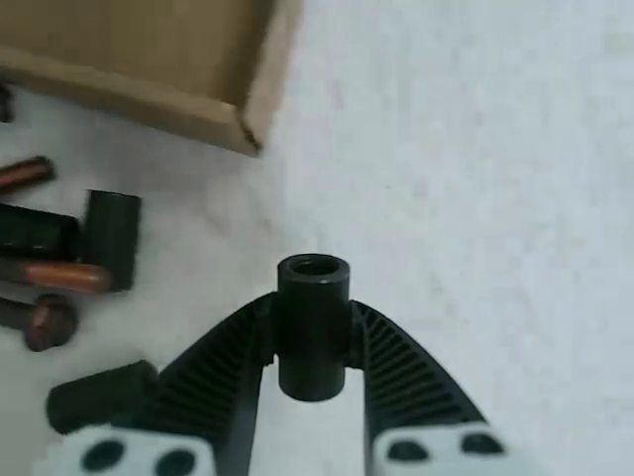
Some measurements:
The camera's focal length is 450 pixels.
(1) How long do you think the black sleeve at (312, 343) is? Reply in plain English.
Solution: The estimated length of the black sleeve at (312, 343) is 4.0 centimetres.
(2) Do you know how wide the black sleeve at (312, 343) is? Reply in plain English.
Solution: The width across the black sleeve at (312, 343) works out to 2.0 centimetres.
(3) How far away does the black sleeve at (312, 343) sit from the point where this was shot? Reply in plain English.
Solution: The estimated depth of the black sleeve at (312, 343) from the camera is 11.4 centimetres.
